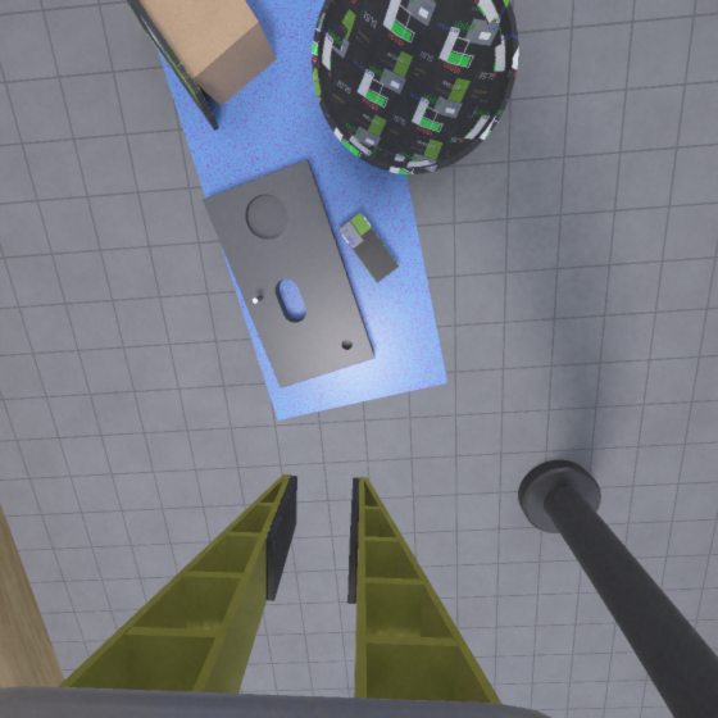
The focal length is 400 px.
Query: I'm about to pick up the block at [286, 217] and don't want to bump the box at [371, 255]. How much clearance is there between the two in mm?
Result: ~6 millimeters
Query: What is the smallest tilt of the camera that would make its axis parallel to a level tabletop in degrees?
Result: ~74 degrees
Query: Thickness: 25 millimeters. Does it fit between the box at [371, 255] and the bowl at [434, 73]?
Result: Yes
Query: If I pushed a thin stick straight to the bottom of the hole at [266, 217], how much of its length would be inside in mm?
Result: ~8 millimeters
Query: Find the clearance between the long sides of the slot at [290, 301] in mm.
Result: ~24 millimeters
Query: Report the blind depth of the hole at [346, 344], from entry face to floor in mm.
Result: ~13 millimeters
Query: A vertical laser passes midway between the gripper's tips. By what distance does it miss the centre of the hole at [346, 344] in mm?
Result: ~23 millimeters
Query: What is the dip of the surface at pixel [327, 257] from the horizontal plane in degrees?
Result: ~0 degrees
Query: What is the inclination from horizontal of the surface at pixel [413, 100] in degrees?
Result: ~0 degrees
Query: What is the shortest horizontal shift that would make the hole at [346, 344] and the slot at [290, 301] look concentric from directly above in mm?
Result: ~73 millimeters
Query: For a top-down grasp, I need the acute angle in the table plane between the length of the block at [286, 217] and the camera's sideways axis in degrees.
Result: ~71 degrees
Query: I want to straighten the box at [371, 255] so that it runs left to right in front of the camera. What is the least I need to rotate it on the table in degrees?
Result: ~53 degrees
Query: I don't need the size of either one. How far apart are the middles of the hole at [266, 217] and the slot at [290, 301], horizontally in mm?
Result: ~84 millimeters
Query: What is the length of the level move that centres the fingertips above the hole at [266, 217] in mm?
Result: ~135 millimeters
